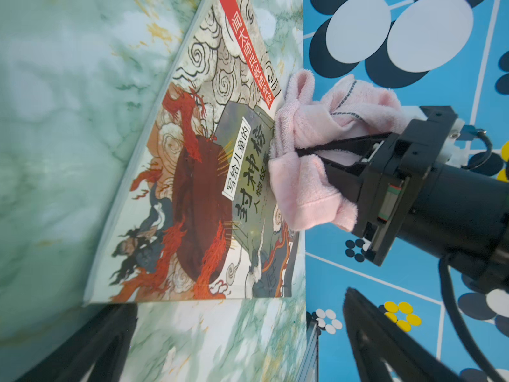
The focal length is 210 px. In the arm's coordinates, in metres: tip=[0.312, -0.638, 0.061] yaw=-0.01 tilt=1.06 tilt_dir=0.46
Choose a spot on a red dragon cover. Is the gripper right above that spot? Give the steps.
Red dragon cover: pixel (200, 198)
Spot straight below the gripper: (184, 280)
Error right in the picture: about 0.013 m
Error up in the picture: about 0.039 m
Picture right, in the arm's axes = (cos(yaw), sin(yaw)) = (cos(-0.01), sin(-0.01)) = (1.000, -0.010)
Picture up, in the arm's axes = (-sin(yaw), cos(yaw)) = (0.010, 1.000)
Move = error right * picture right + error up * picture up = 0.013 * (1.000, -0.010) + 0.039 * (0.010, 1.000) = (0.013, 0.039) m
Target = tip + move = (0.312, -0.638) + (0.013, 0.039) = (0.325, -0.599) m
Distance to move = sqrt(0.013^2 + 0.039^2) = 0.041 m
Lined up (within 0.02 m)? 0.041 >= 0.02, so no
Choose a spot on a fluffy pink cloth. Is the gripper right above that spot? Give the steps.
Fluffy pink cloth: pixel (303, 185)
Spot straight below the gripper: (184, 280)
Error right in the picture: about 0.081 m
Error up in the picture: about 0.043 m
Picture right, in the arm's axes = (cos(yaw), sin(yaw)) = (cos(-0.01), sin(-0.01)) = (1.000, -0.010)
Picture up, in the arm's axes = (-sin(yaw), cos(yaw)) = (0.010, 1.000)
Move = error right * picture right + error up * picture up = 0.081 * (1.000, -0.010) + 0.043 * (0.010, 1.000) = (0.081, 0.042) m
Target = tip + move = (0.312, -0.638) + (0.081, 0.042) = (0.393, -0.596) m
Distance to move = sqrt(0.081^2 + 0.042^2) = 0.091 m
Lined up (within 0.02 m)? 0.091 >= 0.02, so no
